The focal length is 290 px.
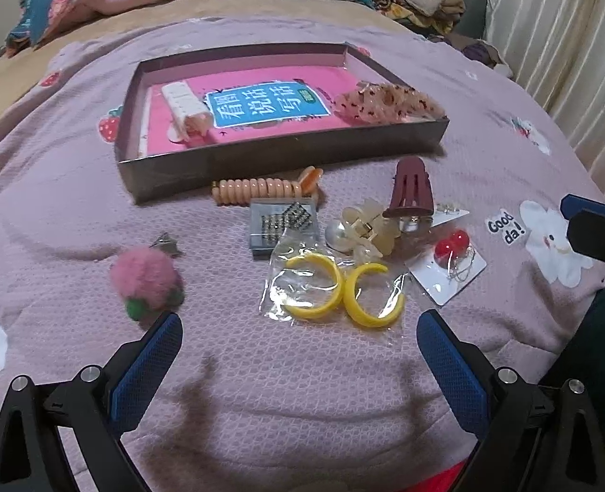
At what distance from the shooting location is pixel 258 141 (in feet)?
0.624

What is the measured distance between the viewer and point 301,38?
0.445m

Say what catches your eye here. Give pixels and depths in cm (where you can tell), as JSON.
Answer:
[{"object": "white card", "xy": [451, 264], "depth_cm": 18.8}, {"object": "curtain", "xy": [580, 29]}, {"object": "dark shallow box", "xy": [279, 156], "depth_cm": 21.0}, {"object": "maroon clip", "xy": [411, 191], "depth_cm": 20.4}, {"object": "pink quilt", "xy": [298, 405], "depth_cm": 13.1}, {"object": "white hair clip", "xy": [185, 109], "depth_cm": 20.4}]

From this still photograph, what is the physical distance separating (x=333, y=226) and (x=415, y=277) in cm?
6.5

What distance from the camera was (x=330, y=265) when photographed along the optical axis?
16.1 cm

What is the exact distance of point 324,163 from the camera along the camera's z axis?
0.235 meters

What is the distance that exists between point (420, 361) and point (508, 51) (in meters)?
2.039

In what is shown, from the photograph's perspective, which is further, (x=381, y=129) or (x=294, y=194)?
(x=381, y=129)

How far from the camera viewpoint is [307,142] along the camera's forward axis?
0.208m

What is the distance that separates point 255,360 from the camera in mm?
144

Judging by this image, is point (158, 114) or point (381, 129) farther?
point (158, 114)

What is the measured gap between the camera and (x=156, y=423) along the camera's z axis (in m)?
0.115

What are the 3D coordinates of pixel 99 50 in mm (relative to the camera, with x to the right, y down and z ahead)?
(-391, -372, 357)

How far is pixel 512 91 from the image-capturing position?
470 mm

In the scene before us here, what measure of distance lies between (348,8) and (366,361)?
1139 mm

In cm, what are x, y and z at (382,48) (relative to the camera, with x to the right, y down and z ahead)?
(16.2, -39.0, 46.2)

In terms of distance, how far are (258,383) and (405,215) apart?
134 millimetres

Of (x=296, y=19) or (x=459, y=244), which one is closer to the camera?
(x=459, y=244)
